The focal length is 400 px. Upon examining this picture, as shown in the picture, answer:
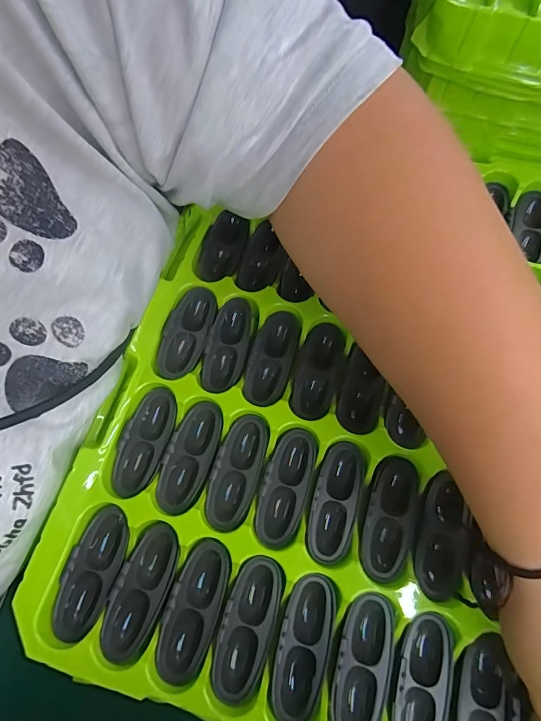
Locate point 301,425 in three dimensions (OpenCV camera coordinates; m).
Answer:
(0.019, 0.040, 0.244)

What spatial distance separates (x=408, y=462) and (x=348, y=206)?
0.495 ft

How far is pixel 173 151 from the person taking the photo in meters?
0.17

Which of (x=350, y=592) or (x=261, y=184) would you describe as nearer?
(x=261, y=184)

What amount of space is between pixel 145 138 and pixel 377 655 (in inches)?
10.82

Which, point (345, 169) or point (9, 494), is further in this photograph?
point (9, 494)

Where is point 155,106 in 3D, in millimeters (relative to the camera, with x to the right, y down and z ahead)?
(-46, -102, 159)

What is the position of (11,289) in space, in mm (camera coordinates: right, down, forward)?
(-114, -31, 174)

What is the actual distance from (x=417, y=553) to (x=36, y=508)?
214 millimetres

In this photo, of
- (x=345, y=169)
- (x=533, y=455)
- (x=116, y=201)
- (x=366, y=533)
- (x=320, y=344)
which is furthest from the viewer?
(x=320, y=344)

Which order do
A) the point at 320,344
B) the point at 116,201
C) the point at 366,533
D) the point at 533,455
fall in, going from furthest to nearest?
the point at 320,344 > the point at 366,533 > the point at 116,201 > the point at 533,455

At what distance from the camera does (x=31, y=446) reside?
0.21 metres

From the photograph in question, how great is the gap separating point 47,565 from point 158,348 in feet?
0.45

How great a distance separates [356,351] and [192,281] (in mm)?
125

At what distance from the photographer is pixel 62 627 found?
0.696ft

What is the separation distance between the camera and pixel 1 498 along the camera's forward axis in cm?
20.4

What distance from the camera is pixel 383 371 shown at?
20.0 cm

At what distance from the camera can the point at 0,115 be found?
0.15 m

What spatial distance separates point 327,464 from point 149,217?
0.17 m

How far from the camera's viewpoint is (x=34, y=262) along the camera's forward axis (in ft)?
0.57

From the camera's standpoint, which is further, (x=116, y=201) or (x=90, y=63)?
(x=116, y=201)

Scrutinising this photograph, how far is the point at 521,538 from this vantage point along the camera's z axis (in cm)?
14.3

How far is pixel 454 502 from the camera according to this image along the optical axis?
0.23 metres
